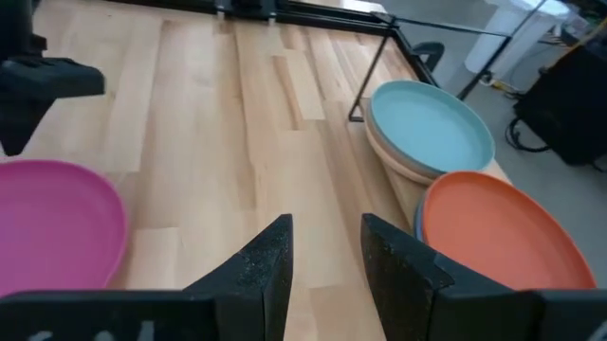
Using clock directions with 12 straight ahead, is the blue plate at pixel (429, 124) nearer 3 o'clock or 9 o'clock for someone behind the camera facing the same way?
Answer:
3 o'clock.
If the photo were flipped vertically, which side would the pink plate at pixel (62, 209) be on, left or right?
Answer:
Left.
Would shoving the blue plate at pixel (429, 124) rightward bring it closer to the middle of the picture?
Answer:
No.
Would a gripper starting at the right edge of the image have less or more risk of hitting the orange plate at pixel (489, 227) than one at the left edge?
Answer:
More.
